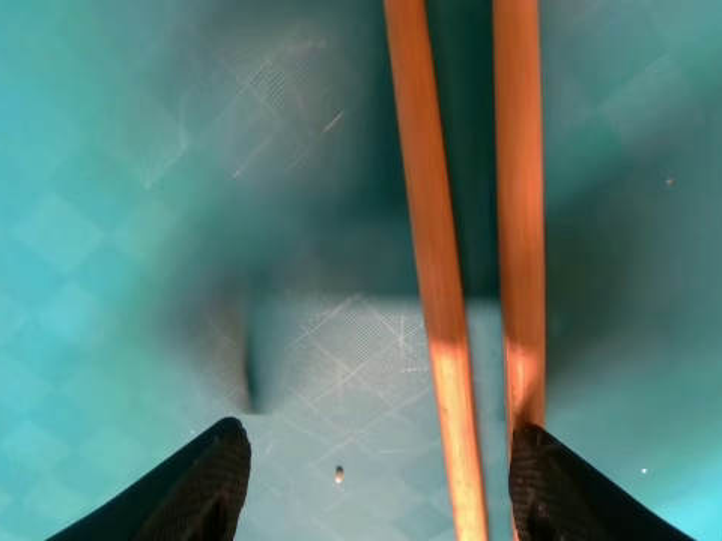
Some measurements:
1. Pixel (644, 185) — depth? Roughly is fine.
3 inches
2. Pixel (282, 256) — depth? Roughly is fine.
3 inches
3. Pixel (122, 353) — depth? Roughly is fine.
4 inches
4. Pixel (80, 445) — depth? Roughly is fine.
4 inches
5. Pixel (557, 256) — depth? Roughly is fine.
3 inches
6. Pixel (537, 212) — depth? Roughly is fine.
3 inches
